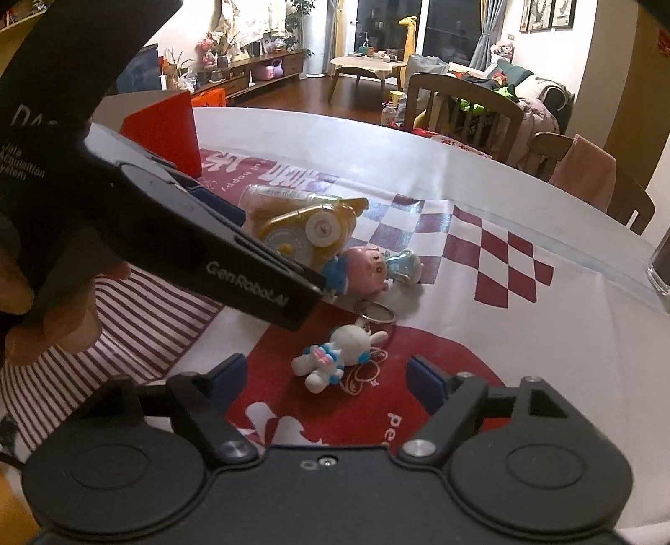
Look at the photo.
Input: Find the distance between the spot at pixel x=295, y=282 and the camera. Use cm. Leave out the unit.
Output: 11.7
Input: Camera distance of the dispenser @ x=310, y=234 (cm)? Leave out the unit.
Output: 20.9
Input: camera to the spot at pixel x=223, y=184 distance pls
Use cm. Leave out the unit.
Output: 32.7
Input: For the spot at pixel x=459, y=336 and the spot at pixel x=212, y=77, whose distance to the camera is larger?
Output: spot at pixel x=212, y=77
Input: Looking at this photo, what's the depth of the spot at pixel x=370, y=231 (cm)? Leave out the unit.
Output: 27.8
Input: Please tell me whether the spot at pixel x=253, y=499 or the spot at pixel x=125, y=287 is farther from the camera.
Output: spot at pixel x=125, y=287
